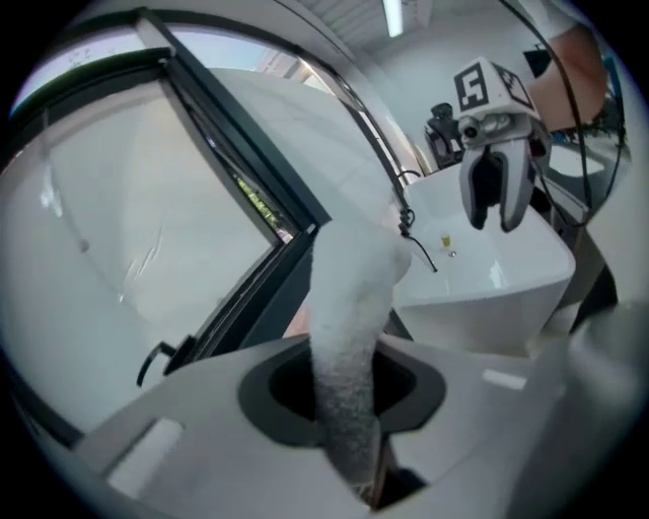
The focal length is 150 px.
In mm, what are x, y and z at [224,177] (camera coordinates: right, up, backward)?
(-276, 211, -336)

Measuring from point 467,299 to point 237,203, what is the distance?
72.8cm

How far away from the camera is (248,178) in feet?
1.075

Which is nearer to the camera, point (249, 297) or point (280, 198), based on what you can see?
point (249, 297)

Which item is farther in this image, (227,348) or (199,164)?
(199,164)

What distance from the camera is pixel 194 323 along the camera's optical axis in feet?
0.793

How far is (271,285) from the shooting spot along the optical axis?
0.919ft

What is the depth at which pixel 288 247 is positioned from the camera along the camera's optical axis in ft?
1.108

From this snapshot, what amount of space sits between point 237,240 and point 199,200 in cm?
14.2

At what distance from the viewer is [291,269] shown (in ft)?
1.067

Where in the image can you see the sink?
[488, 268]

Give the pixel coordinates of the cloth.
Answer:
(351, 293)

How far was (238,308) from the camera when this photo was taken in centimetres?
23.1

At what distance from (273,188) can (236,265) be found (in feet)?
0.695

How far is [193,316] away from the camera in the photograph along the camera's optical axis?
24.8cm

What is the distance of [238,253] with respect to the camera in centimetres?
36.7

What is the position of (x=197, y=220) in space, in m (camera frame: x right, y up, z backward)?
(-0.308, 0.086, -0.290)

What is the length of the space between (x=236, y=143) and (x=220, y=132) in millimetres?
54
